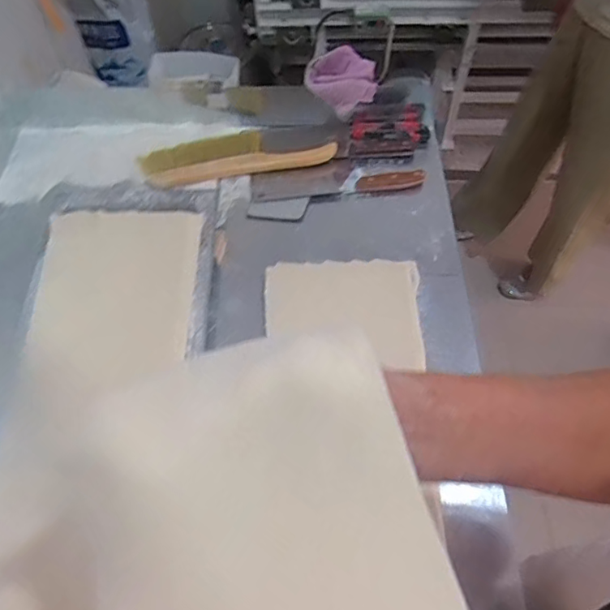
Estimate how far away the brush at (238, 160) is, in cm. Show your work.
Edges: (141, 169), (337, 140)
Physical size across the view ≈ 36.2 cm
Apparent size = sqrt((337 - 141)^2 + (169 - 140)^2) = 198 px
Focal length ≈ 510 px
Depth = focal length * physical size / apparent size = 510 * 36.2 / 198 = 93.2 cm
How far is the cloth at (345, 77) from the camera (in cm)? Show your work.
Edges: (319, 55), (370, 102)
Physical size across the view ≈ 12.6 cm
Apparent size = sqrt((370 - 319)^2 + (102 - 55)^2) = 69 px
Depth = focal length * physical size / apparent size = 510 * 12.6 / 69 = 93.1 cm
